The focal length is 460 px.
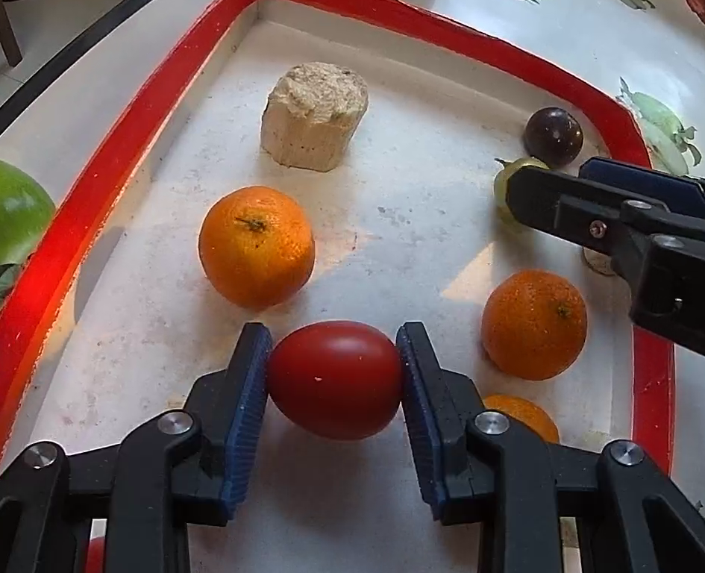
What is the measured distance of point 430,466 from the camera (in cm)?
8.0

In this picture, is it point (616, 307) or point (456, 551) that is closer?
point (456, 551)

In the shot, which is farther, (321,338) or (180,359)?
(180,359)

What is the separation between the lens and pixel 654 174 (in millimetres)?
142

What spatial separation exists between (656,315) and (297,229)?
9.4cm

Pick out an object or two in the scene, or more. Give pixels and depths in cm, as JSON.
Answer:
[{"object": "orange", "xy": [256, 245], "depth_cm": 12.1}, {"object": "red tomato", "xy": [334, 379], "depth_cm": 10.6}, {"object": "red-rimmed tray", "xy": [94, 205], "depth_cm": 12.2}]

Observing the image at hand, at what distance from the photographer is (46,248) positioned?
0.106m

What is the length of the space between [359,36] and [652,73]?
250 millimetres

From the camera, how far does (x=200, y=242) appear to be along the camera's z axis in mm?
125

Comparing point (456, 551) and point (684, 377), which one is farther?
point (684, 377)

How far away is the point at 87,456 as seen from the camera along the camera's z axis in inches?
2.87

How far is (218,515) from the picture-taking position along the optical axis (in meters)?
0.070

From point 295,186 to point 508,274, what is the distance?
8.6cm

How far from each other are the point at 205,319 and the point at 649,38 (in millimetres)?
420

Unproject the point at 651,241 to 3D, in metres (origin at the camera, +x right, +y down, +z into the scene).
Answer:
(0.059, -0.007, 0.077)

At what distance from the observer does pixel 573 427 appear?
15.1 centimetres

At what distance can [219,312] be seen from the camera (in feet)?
0.457

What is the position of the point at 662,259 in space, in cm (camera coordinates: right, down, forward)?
(6.0, -0.3, 7.4)
